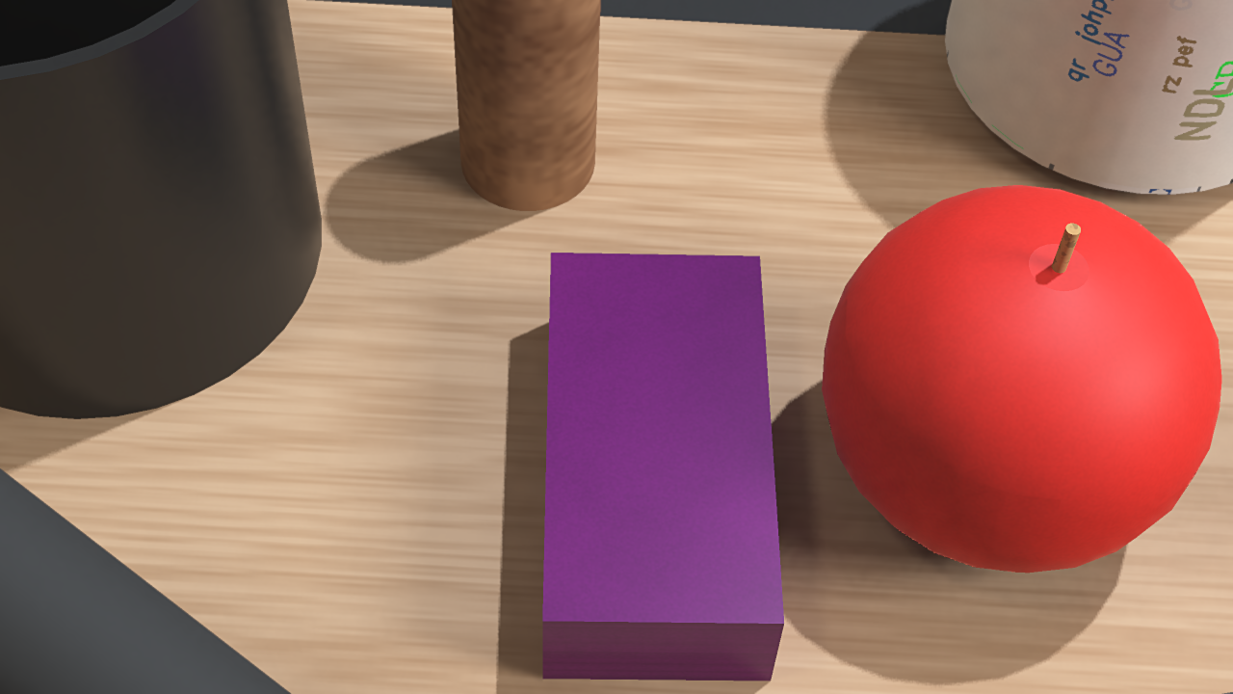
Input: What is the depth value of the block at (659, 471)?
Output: 326 mm.
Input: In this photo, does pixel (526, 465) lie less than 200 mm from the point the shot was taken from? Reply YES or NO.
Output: NO.
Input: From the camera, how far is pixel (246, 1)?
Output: 305 mm.
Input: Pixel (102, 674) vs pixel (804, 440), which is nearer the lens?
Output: Pixel (102, 674).
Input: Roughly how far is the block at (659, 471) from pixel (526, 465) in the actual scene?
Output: 37 mm.
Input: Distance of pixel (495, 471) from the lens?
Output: 352 mm.
